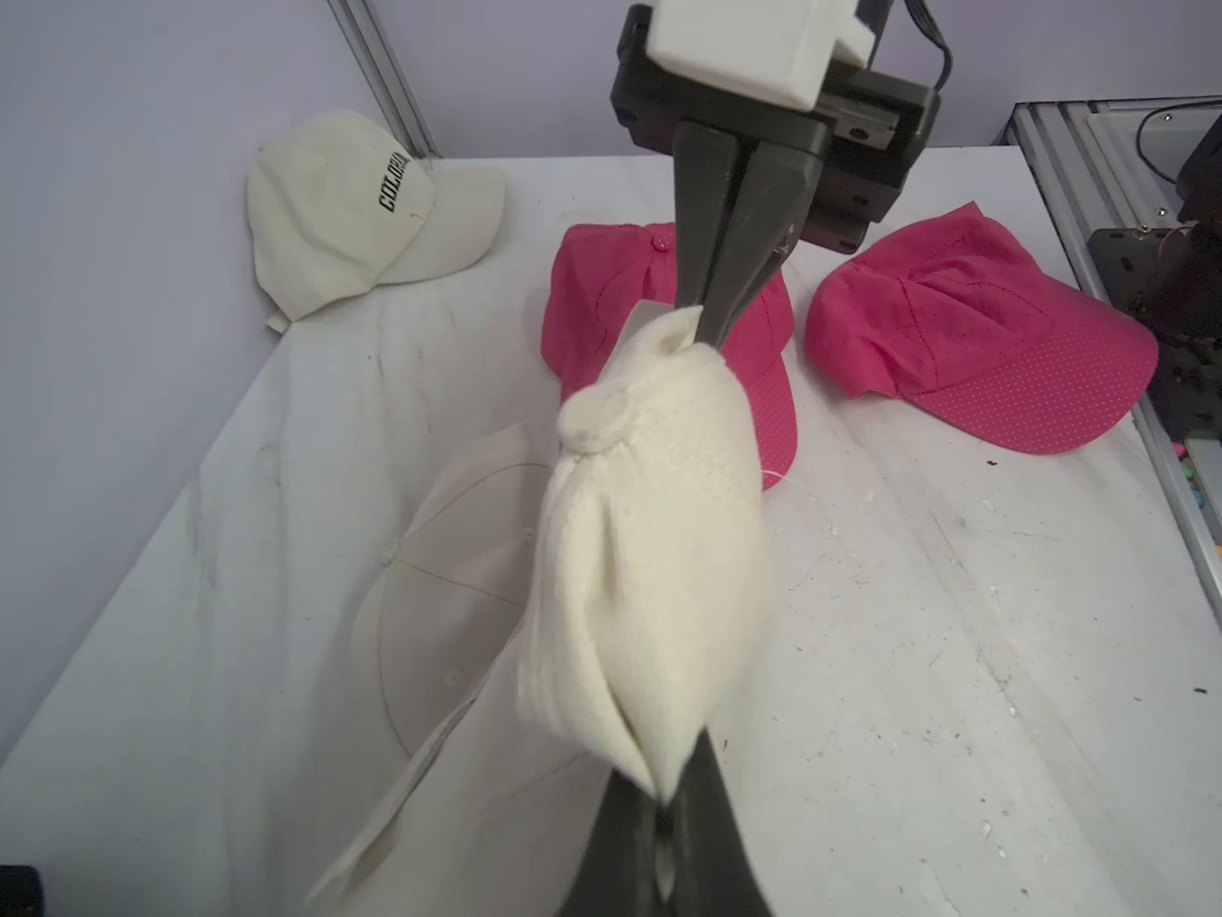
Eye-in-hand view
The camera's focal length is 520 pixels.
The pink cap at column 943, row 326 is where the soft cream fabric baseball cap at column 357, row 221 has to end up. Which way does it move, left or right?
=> right
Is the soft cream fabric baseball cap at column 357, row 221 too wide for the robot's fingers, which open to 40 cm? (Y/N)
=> N
